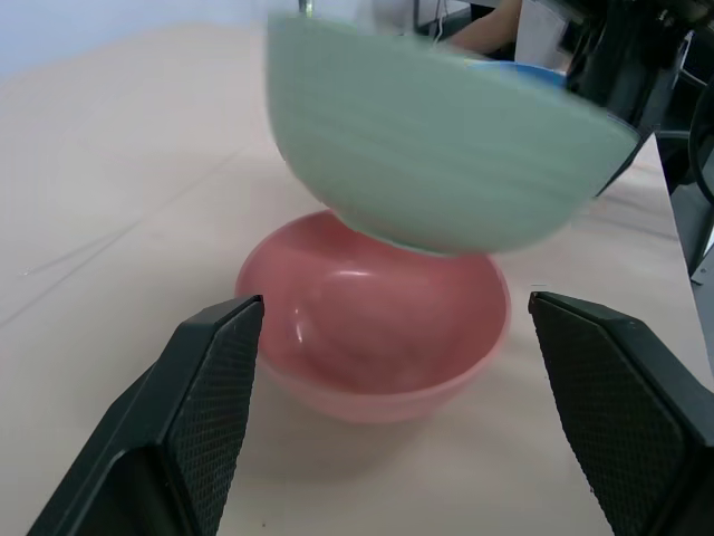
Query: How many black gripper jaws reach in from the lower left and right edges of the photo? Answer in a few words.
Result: two
Query: Next: depth of the pink bowl at (374, 329) minus depth of the spot at (174, 510). Give it in centimeters.
Result: 18.5
Query: How far from the spot at (218, 455) is the pink bowl at (374, 329)? Give it in centimeters.
Result: 17.7
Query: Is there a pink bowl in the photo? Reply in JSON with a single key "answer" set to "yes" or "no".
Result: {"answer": "yes"}
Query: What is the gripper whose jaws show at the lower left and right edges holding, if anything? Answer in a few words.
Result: nothing
Query: Work out how far the spot at (218, 455) is from the camera's viewpoint. Give it in centimeters.
Result: 7.2
